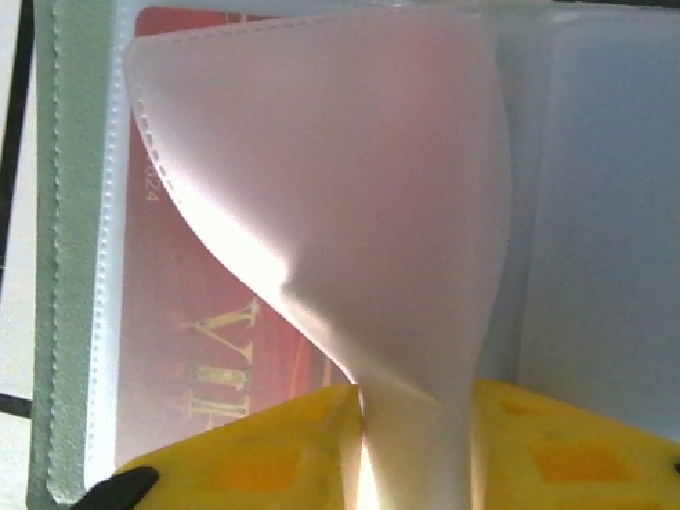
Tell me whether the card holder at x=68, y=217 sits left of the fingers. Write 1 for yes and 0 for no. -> 1
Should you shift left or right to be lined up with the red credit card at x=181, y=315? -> Left for the red credit card at x=181, y=315.
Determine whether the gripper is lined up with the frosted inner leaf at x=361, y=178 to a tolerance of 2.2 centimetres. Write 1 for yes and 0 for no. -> 0
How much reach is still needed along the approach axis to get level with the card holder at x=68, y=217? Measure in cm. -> It's 2.6 centimetres.
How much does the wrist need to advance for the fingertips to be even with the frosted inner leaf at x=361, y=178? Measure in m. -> Around 0.016 metres to go.
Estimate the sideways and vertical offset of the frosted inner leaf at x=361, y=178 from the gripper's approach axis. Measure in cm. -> The gripper should go 0.9 centimetres to the left and 3.6 centimetres up.
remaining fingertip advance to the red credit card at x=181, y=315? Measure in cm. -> About 1.4 centimetres, forward only.
